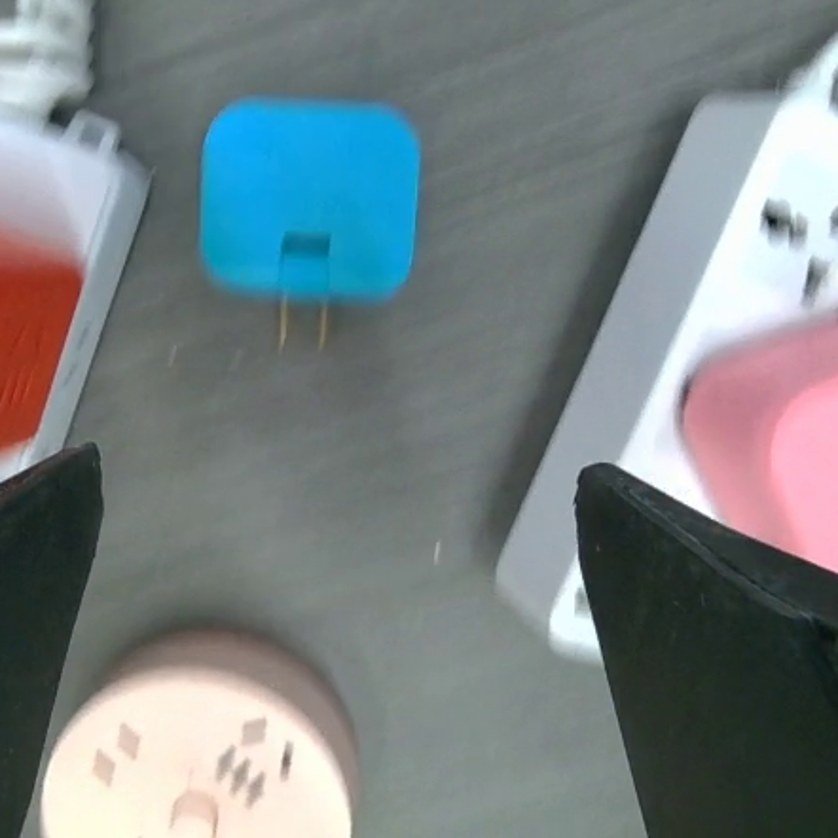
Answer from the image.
**The arm sets a ruler down so it separates the plug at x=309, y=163 from the white power strip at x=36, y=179. Which side of the ruler is the white power strip on in the image, left or right?**
Left.

**Seen by the camera, which item is not farther right, the white power strip or the plug?**
The white power strip.

